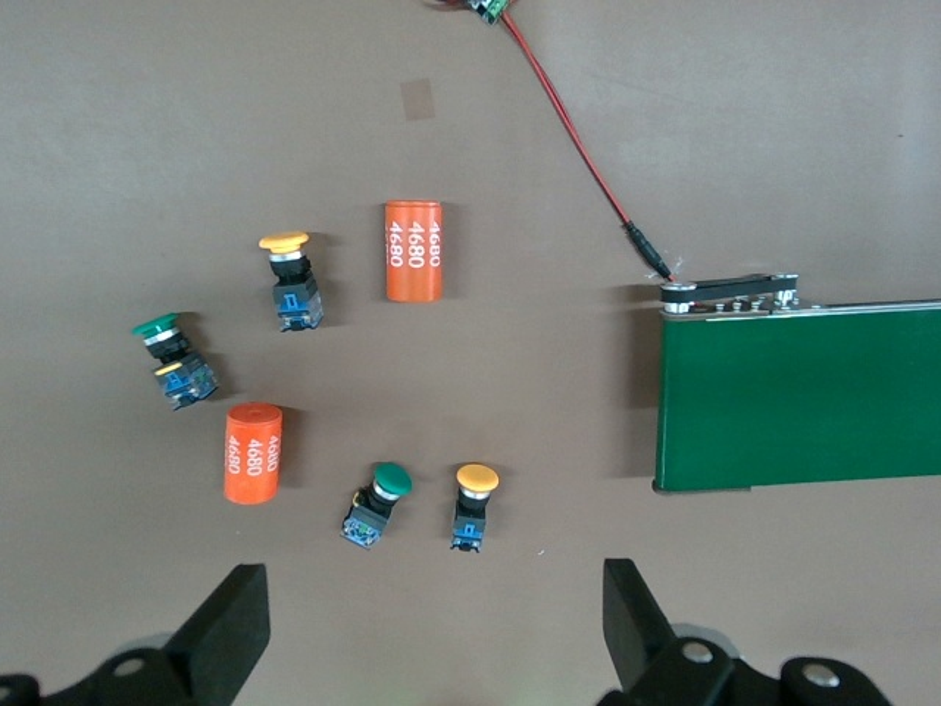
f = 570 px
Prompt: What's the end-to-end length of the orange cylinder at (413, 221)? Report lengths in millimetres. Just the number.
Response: 79

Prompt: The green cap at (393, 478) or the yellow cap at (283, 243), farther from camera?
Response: green cap

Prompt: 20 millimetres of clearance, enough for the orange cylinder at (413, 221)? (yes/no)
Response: No.

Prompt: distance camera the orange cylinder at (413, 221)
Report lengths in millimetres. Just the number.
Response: 441

